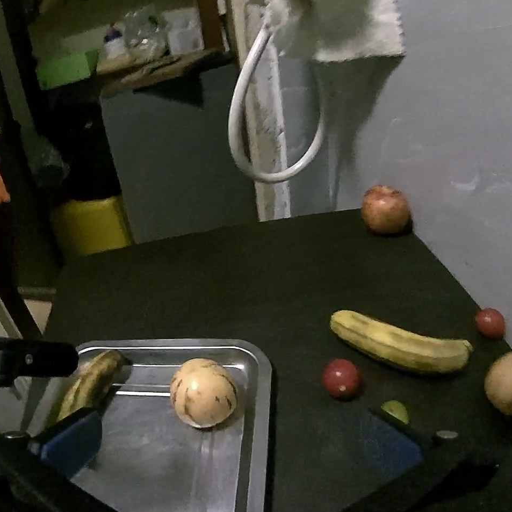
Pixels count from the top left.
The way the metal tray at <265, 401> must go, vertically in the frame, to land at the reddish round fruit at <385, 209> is up.
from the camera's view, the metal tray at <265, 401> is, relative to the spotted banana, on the right.
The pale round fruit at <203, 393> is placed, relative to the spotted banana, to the right in this shot.
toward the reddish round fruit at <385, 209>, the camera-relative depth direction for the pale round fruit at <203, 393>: farther
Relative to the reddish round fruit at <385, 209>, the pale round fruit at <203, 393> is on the left in the image.
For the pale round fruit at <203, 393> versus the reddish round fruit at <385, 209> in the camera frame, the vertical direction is down.
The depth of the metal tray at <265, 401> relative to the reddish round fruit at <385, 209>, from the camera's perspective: closer.
